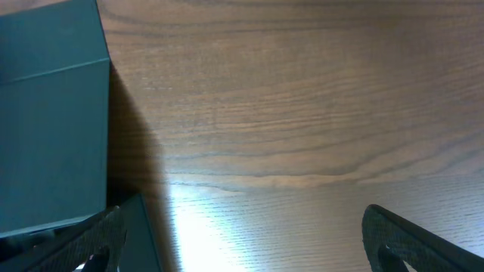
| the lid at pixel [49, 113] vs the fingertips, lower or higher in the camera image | higher |
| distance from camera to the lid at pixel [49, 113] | 27.5 centimeters |
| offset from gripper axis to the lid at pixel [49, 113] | 21.7 centimeters left, 2.1 centimeters down |
